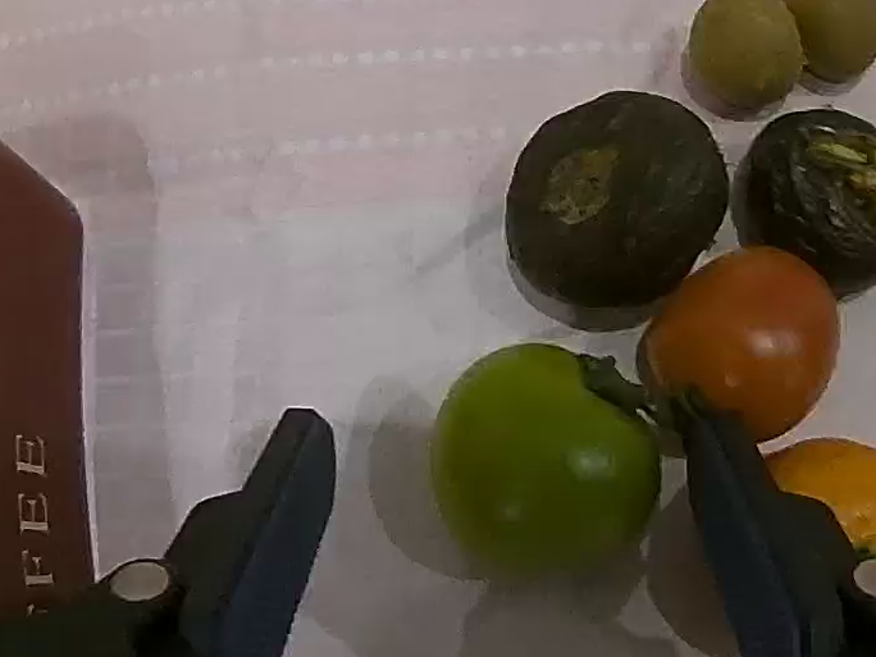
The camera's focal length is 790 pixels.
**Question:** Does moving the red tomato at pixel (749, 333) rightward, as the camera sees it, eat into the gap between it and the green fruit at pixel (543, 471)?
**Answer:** no

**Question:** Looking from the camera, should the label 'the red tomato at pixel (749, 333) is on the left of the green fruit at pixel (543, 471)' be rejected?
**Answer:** yes

